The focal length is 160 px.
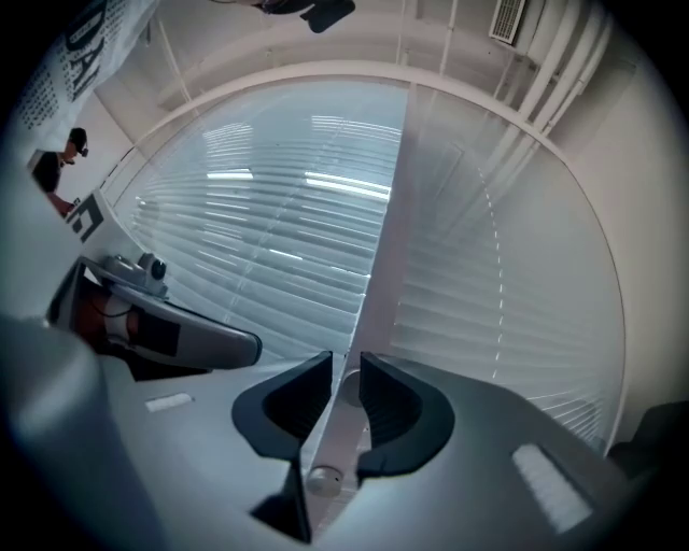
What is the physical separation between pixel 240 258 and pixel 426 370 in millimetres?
242

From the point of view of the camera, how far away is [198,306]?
181mm

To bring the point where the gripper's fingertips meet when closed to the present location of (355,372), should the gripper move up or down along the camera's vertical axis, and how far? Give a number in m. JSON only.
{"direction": "down", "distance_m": 0.029}

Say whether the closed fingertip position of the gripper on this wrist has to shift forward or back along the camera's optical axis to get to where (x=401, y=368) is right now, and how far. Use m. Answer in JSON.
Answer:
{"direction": "back", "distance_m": 0.030}

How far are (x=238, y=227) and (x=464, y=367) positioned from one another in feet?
1.183

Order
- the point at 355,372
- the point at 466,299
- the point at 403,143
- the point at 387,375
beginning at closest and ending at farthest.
1. the point at 387,375
2. the point at 355,372
3. the point at 466,299
4. the point at 403,143

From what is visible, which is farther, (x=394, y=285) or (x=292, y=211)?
(x=292, y=211)

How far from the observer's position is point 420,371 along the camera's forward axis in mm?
71

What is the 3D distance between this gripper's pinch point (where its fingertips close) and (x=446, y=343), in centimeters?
13.0

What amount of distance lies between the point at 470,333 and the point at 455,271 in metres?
0.076

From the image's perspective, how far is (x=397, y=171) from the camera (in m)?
0.221

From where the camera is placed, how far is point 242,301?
0.598 feet

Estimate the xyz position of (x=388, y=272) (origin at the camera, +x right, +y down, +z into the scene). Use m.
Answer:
(0.043, 0.001, 0.161)

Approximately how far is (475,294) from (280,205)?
30.4 centimetres

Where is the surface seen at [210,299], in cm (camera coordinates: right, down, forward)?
(-18.6, 3.9, 18.4)

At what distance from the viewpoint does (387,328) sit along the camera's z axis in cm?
14.2

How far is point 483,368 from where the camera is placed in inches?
5.53

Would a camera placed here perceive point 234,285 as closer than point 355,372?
No

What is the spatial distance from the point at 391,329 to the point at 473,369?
12.0cm

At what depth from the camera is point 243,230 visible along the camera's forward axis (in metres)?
0.223

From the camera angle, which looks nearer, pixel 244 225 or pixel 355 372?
pixel 355 372

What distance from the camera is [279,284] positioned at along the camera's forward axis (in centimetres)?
18.9

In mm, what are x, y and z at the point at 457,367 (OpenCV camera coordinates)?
(122, 106, 143)

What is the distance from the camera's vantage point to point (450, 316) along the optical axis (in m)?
0.165

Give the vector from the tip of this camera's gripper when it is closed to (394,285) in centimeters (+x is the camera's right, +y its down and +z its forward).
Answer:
(5.6, -3.9, 5.1)

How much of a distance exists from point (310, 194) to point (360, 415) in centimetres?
28.6

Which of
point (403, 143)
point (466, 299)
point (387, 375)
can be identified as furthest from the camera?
point (403, 143)
